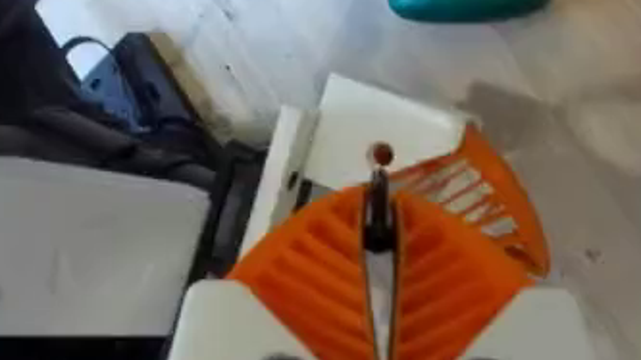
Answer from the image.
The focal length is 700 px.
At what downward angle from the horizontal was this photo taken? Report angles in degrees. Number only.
63
